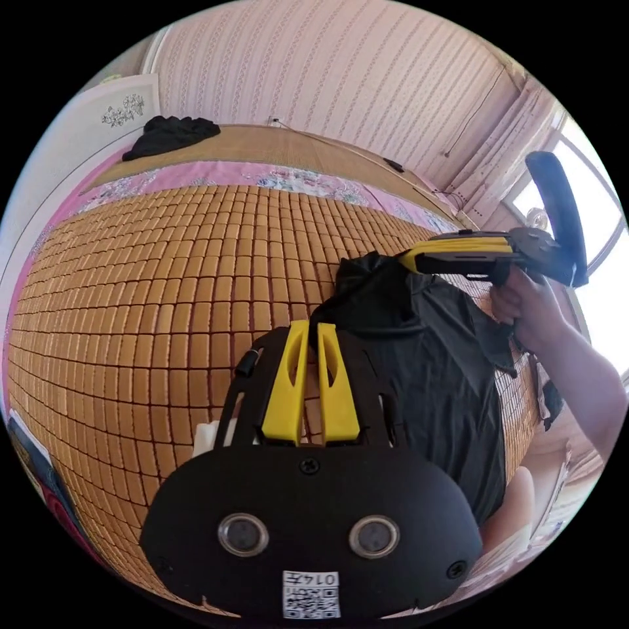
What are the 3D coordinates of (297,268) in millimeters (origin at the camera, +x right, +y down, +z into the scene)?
(-30, -80, 267)

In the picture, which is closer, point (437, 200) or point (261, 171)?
point (261, 171)

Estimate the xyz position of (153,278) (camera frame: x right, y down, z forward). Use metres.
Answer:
(-0.226, -0.061, 0.190)

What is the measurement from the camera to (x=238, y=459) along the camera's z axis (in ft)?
0.15

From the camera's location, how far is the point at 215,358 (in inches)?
7.02

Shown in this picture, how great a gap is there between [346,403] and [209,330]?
0.589 feet

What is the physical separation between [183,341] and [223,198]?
305 millimetres

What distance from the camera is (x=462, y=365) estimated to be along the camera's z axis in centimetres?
28.6

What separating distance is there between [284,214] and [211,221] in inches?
5.44

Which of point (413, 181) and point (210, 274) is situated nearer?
point (210, 274)

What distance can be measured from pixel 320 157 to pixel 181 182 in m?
0.56

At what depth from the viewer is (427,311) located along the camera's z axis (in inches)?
12.44

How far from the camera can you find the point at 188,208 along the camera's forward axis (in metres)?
0.27

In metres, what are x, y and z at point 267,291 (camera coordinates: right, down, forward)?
(-0.064, -0.040, 0.233)

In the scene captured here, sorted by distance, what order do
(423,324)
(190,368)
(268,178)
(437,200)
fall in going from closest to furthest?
(190,368) < (423,324) < (268,178) < (437,200)

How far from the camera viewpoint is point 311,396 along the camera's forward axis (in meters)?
0.20

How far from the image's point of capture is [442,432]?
0.21 meters

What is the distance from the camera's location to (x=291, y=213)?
33.5cm

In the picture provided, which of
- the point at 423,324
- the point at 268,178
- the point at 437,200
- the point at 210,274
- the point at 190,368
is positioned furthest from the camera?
the point at 437,200

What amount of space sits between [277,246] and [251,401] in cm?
26.0

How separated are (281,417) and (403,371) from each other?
0.23 m

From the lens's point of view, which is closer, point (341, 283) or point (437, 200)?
point (341, 283)

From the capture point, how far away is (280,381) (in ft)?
0.26
